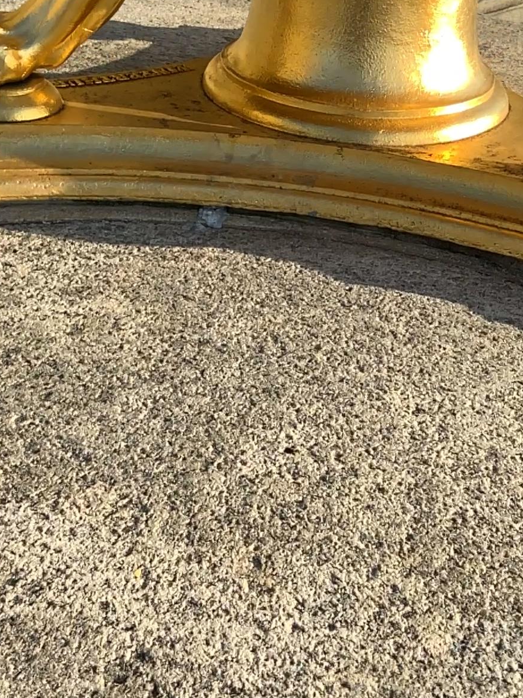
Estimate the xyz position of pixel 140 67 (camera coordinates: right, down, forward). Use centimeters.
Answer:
(-15, -34, 115)

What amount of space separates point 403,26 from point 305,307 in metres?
0.30

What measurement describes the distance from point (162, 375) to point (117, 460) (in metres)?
0.09

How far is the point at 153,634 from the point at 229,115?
57 centimetres

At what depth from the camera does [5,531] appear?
1.79 feet

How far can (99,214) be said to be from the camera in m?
0.87

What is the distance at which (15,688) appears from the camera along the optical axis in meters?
0.46

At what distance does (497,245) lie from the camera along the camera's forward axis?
2.73ft

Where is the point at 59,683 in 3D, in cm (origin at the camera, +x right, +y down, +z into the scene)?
(-10, 16, 47)

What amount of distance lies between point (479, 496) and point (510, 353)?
6.7 inches

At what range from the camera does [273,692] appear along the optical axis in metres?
0.47

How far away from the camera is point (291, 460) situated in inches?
24.0

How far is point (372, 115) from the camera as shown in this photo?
2.93 ft

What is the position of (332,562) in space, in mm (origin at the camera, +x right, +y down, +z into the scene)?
(40, 122, 541)

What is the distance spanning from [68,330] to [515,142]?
0.46 meters

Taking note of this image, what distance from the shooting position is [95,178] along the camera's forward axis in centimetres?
88

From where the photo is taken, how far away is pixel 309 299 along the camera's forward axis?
0.78 metres

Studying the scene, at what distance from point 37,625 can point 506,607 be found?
0.25 m
